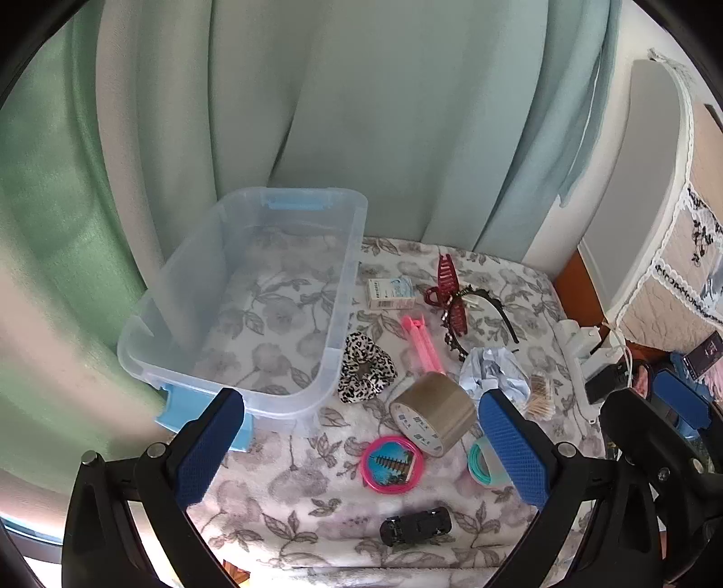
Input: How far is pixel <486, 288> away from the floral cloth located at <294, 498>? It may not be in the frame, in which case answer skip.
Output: Around 44.3 cm, point to point.
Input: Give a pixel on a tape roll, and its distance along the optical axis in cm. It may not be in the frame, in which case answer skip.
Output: <436, 414>, 24.3 cm
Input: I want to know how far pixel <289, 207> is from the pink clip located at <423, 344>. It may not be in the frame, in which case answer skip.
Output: Close to 25.5 cm.
